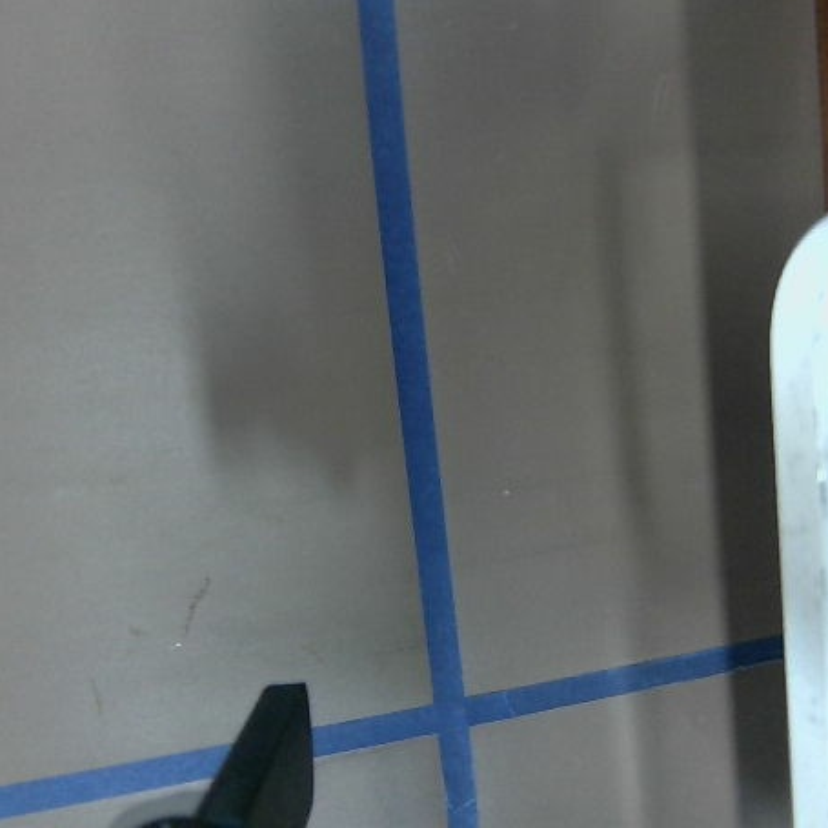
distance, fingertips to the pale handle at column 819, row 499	6 cm
